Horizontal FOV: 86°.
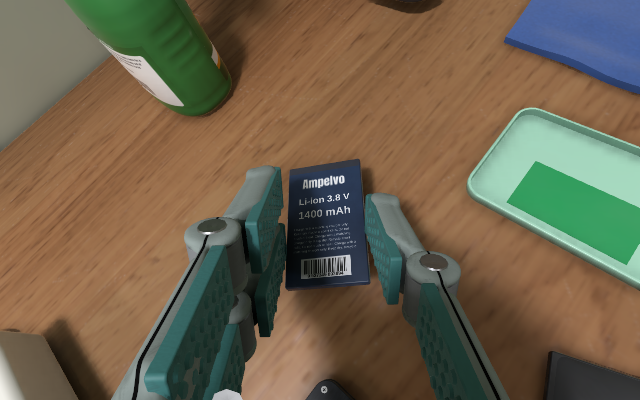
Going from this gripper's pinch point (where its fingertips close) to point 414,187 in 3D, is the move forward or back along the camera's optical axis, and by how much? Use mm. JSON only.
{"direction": "forward", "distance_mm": 53}

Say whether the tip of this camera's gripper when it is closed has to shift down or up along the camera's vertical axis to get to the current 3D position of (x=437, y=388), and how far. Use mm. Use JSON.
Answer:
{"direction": "down", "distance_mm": 29}

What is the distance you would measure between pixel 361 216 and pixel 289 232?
0.034 meters

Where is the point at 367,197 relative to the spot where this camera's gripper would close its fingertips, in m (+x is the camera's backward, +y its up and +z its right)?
(-0.010, 0.014, 0.018)

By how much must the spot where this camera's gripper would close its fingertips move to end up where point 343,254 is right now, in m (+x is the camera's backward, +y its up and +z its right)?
(-0.015, -0.010, 0.008)

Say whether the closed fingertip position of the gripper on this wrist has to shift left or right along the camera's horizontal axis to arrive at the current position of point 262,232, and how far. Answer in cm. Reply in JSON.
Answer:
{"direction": "left", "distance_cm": 1.9}

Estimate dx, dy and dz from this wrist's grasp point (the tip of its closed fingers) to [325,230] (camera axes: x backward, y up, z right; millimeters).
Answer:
(-23, 0, 0)

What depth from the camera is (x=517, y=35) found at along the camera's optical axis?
20.6 centimetres

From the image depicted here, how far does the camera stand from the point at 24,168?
269mm

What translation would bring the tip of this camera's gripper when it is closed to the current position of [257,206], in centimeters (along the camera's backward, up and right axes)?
(2.6, 1.1, -2.1)

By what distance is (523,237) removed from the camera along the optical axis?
0.161 metres

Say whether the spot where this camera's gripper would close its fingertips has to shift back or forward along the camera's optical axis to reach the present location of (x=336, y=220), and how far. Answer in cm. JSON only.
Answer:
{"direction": "forward", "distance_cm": 2.4}

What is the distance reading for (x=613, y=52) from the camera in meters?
0.187

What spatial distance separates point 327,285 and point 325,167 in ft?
0.194

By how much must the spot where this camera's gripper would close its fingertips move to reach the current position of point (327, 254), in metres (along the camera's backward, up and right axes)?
(-0.017, -0.010, 0.001)

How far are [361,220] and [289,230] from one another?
0.034 meters

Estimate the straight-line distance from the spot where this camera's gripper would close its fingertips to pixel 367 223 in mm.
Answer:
23

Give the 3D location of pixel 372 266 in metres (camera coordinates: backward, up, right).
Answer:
(-0.172, -0.033, 0.026)

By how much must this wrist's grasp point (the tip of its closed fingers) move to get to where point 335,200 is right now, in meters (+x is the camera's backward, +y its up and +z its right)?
(-0.029, 0.013, 0.005)

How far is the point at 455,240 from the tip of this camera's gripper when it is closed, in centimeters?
7.4
